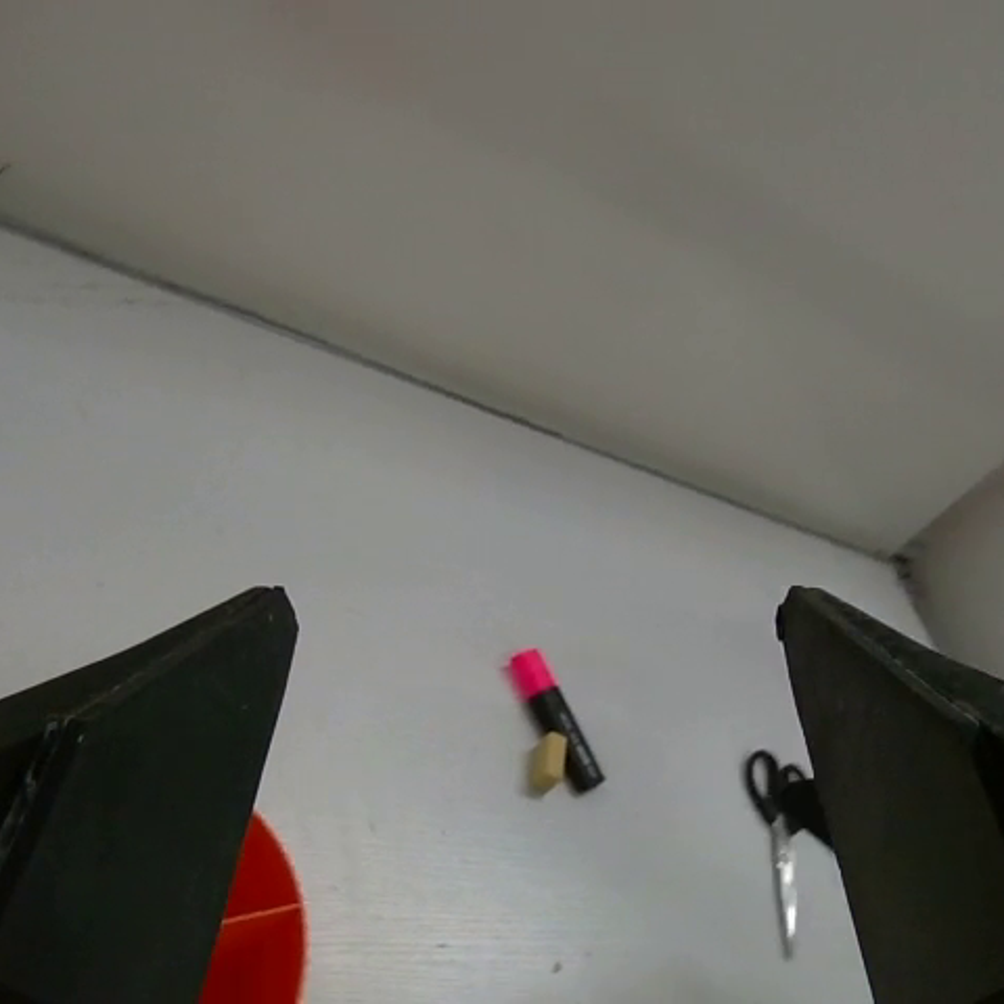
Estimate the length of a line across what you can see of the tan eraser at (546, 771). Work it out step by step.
True span: about 3.7 cm
Edge pixels: (546, 735), (546, 793)
Span in the image = 793 - 735 = 58 px
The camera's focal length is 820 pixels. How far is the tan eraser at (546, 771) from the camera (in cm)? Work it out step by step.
Depth = focal length * true span / span in the image = 820 * 3.7 / 58 = 52.3 cm
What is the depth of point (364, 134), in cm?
61.6
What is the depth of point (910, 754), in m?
0.096
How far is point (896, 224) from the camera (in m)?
0.726
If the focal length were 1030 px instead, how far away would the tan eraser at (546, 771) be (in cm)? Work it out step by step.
Depth = focal length * true span / span in the image = 1030 * 3.7 / 58 = 65.7 cm
